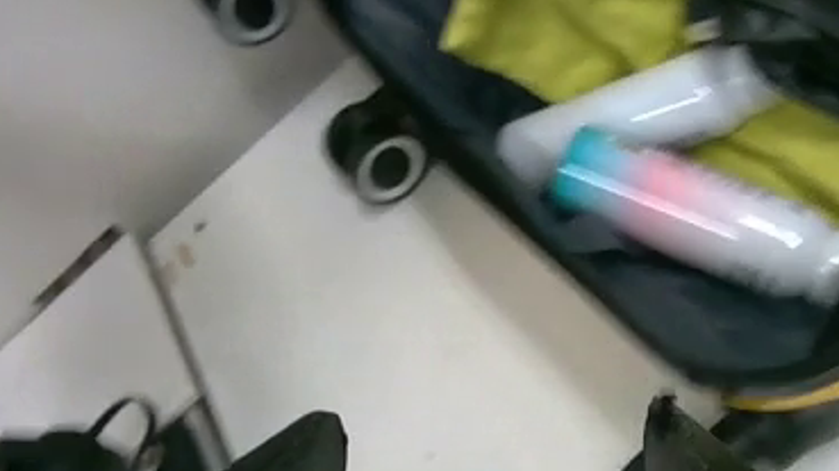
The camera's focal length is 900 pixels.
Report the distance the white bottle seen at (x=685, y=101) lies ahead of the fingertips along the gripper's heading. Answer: Around 27.2 cm.
